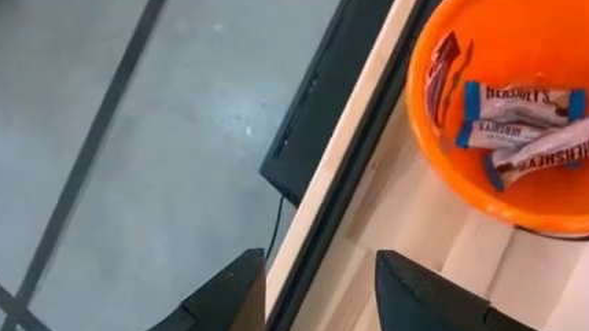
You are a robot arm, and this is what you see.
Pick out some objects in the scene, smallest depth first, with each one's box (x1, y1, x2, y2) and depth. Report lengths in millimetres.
1. Hershey's candy bar: [464, 81, 586, 126]; 344 mm
2. Hershey's candy bar: [456, 119, 553, 150]; 355 mm

